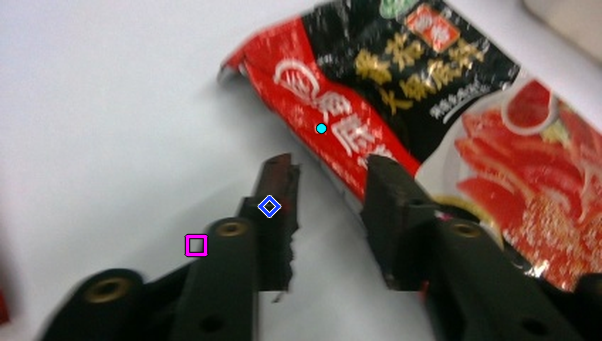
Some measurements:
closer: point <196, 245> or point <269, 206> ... Point <269, 206>.
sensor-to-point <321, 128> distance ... 5.8 in.
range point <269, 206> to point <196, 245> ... 3.2 in.
